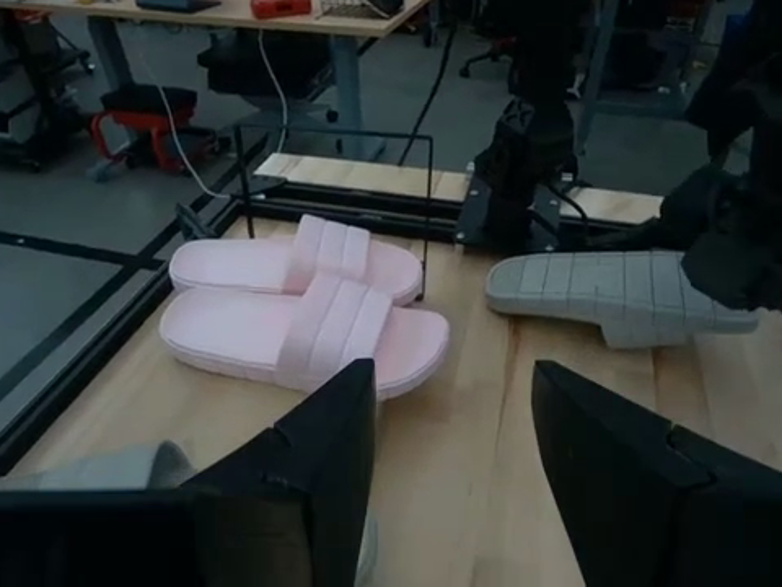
Please estimate how far the grey slide at (626, 292) lies ahead of the gripper tips along its pointing axis.
a: 14.6 in
b: 39.6 in
c: 24.0 in
d: 65.3 in
a

How far is the pink slide at (267, 266) beyond where the jaws currently end, along the gripper axis?
a: 15.7 in
b: 7.9 in
a

For alignment with the pink slide at (267, 266), what lateral step should the arm take?
a: right: 5.8 in
b: left: 5.8 in
b

Tell me the sideways distance I'd have to cover to line up with the grey slide at (626, 292).
a: left: 7.6 in
b: right: 7.6 in
b

